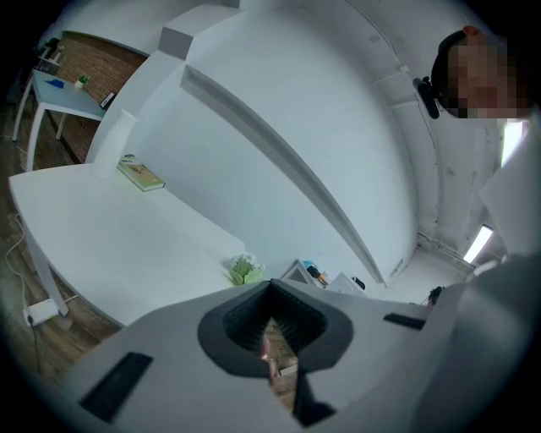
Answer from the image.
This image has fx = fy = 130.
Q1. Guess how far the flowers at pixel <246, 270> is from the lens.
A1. 420mm

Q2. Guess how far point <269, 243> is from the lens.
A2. 1311mm

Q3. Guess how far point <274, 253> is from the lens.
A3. 1368mm

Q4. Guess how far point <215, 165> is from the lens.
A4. 952mm

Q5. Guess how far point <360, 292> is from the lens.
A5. 832mm

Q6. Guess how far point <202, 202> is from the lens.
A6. 1025mm

